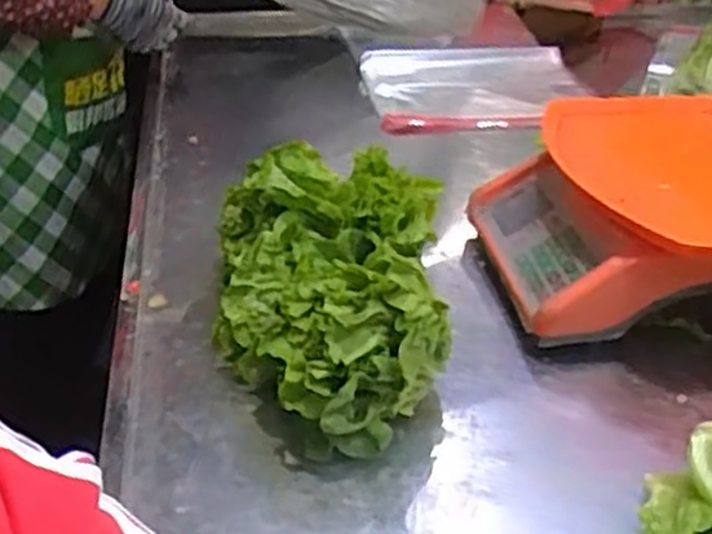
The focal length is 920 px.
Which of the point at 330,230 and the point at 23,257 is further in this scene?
the point at 23,257

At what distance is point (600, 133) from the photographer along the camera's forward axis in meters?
0.955

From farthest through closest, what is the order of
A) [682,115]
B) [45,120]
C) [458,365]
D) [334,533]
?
[45,120] → [682,115] → [458,365] → [334,533]

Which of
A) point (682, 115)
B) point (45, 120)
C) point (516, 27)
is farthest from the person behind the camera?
point (516, 27)

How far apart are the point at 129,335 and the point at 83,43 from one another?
61.0cm

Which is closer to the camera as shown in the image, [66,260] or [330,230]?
[330,230]

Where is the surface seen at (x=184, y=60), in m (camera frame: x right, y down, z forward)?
(-0.284, -0.342, 1.502)

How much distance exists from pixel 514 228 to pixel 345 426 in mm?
348

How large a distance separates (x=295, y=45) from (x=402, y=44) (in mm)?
228

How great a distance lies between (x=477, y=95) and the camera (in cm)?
132.9

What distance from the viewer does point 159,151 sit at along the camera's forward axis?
1.146m

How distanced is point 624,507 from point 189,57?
1.085 metres

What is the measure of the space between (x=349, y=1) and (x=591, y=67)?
46.0cm

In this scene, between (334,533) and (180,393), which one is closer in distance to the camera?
(334,533)

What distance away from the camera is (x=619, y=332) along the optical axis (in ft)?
2.693

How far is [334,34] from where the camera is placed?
152.3cm

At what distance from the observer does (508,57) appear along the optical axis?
4.559 ft

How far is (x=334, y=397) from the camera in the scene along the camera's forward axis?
2.122ft

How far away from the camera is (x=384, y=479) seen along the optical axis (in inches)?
26.15

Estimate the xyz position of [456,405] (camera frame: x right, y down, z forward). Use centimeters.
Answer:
(8.2, 11.3, 76.1)

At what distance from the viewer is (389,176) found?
78.4 cm

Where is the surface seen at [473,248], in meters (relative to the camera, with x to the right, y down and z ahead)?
(0.119, -0.019, 0.944)

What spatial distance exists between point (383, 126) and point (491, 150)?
153mm
